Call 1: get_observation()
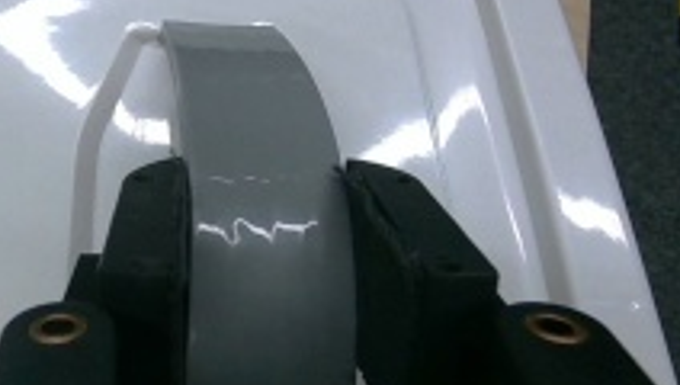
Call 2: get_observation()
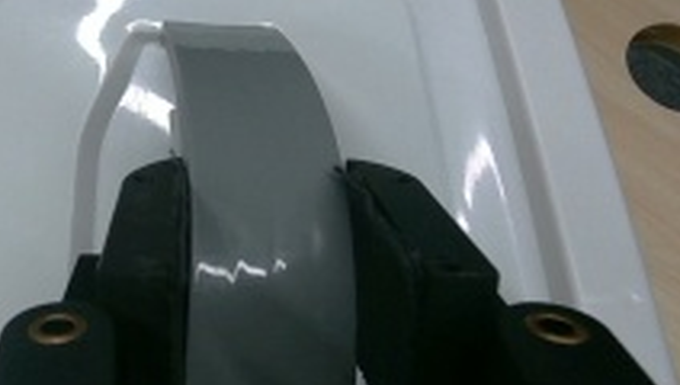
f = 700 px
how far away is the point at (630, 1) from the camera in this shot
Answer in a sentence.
In this image, the depth of the point at (630, 1) is roughly 0.380 metres.
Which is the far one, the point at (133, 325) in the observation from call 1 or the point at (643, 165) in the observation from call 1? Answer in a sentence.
Checking the point at (133, 325) in the observation from call 1 against the point at (643, 165) in the observation from call 1, the farther from the camera turns out to be the point at (643, 165) in the observation from call 1.
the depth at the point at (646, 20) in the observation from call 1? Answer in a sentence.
The camera is separated from the point at (646, 20) in the observation from call 1 by 1.313 metres.
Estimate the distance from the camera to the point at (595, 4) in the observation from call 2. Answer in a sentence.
The camera sees the point at (595, 4) in the observation from call 2 at a depth of 0.376 metres.
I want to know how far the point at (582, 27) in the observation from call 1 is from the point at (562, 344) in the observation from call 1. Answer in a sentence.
From the point at (582, 27) in the observation from call 1 to the point at (562, 344) in the observation from call 1 it is 0.309 metres.
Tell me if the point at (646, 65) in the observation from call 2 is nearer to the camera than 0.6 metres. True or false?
true
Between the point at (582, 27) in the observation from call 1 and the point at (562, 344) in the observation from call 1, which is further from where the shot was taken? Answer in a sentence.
Of the two, the point at (562, 344) in the observation from call 1 and the point at (582, 27) in the observation from call 1, the farther is the point at (582, 27) in the observation from call 1.
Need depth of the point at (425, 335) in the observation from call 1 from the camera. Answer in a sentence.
The point at (425, 335) in the observation from call 1 lies at roughly 0.073 metres from the camera.
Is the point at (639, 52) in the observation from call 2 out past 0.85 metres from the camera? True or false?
false
